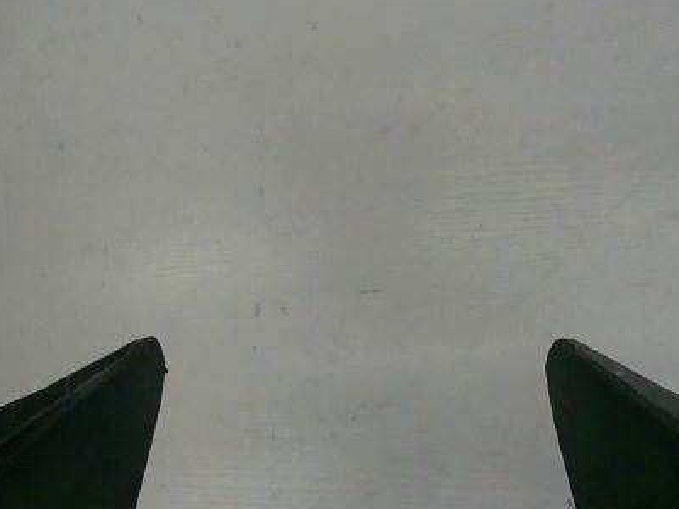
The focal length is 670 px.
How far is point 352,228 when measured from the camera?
351 millimetres

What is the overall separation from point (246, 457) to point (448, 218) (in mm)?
166

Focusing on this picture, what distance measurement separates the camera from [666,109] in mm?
313

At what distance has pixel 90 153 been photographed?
0.397 metres

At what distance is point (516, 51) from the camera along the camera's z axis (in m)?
0.335

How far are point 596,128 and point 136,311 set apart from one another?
0.264 metres

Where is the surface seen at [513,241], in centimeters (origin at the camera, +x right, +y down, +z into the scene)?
(8.6, -0.6, 32.8)

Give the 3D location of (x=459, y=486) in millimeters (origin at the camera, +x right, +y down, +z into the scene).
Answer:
(60, 115, 326)

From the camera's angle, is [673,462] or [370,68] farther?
[370,68]

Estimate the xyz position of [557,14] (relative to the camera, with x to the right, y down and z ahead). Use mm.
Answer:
(108, -119, 331)

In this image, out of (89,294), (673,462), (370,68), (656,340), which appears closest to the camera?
(673,462)

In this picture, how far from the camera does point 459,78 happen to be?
341mm

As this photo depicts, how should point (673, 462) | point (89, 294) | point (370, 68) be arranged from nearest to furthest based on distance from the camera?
point (673, 462) < point (370, 68) < point (89, 294)

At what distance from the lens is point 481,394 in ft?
1.071

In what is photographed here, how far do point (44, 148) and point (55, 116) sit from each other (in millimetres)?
20

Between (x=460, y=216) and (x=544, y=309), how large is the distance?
2.43 inches

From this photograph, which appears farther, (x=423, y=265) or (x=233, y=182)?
(x=233, y=182)

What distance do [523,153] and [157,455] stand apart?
256 mm

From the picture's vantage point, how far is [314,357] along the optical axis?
1.152 ft

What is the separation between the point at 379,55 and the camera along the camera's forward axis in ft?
1.161

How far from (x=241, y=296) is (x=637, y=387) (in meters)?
0.275

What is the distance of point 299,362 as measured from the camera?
353mm

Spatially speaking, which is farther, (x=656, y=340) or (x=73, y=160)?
(x=73, y=160)
